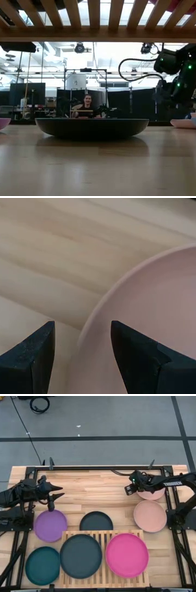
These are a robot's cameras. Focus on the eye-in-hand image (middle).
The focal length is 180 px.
| range the spot at pixel 5,316 to the pink plate at 178,318 | 11.8 centimetres. |
| real distance the spot at pixel 109,270 to the spot at pixel 112,354 | 6.0 centimetres. |
| dist the spot at pixel 76,282 to the spot at pixel 48,382 | 7.1 centimetres. |
| the spot at pixel 48,382 vs the pink plate at 178,318 nearer | The spot at pixel 48,382. |
| the spot at pixel 5,316 depth from viewpoint | 11.6 centimetres. |
| the spot at pixel 112,354 observed depth | 11.5 centimetres. |
| the spot at pixel 65,237 z-depth | 13.6 centimetres. |
| the spot at pixel 9,285 depth estimate | 12.1 centimetres. |
